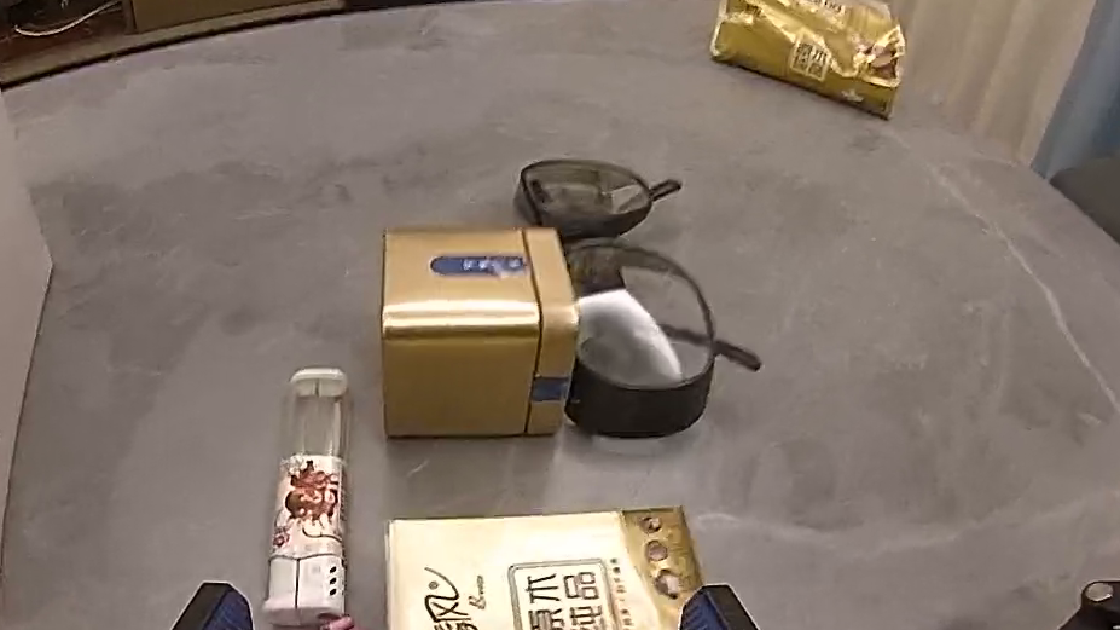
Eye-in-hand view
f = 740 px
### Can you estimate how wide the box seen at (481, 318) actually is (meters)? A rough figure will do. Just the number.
0.05

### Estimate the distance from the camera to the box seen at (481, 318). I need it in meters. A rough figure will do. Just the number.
0.19

